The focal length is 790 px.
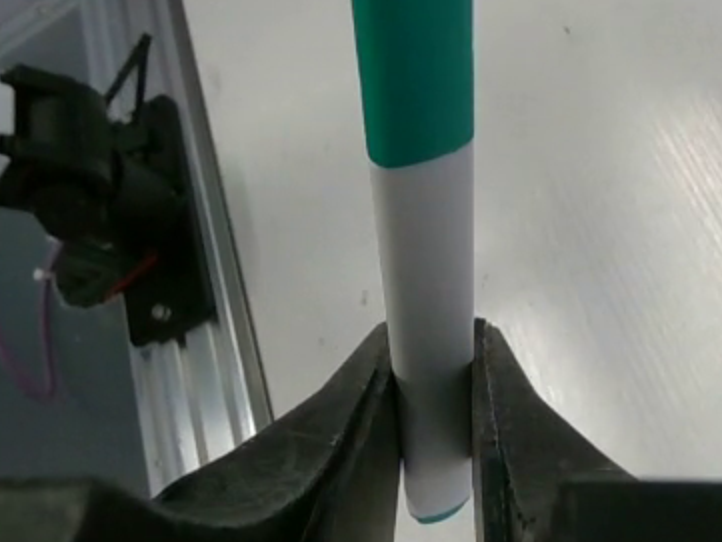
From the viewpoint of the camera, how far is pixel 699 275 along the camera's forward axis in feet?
1.356

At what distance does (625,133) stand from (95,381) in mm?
418

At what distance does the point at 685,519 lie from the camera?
0.107ft

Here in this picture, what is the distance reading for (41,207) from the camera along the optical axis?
511 millimetres

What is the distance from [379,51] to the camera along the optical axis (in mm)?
90

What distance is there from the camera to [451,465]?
13.8 centimetres

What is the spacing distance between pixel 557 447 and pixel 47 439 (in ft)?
1.960

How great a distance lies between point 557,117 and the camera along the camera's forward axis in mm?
484

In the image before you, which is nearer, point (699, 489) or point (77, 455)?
point (699, 489)

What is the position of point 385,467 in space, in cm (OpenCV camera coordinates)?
(0.4, 2.8, 11.6)

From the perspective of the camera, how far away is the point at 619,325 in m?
0.429

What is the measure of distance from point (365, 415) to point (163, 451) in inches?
19.18

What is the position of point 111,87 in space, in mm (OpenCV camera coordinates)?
(-205, -153, 678)

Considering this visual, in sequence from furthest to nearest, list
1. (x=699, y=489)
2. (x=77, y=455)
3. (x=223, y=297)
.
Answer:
(x=77, y=455), (x=223, y=297), (x=699, y=489)

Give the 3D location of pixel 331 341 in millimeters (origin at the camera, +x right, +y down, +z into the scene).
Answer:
(-18, 45, 521)

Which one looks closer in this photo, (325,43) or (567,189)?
(567,189)

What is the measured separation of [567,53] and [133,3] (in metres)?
0.411

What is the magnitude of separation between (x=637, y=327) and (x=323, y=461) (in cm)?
37.1

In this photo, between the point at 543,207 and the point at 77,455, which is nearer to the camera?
the point at 543,207

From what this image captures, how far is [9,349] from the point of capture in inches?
26.26

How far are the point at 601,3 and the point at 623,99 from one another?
0.073 meters

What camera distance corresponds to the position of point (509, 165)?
1.612ft

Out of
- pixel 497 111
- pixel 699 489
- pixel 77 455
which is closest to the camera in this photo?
pixel 699 489
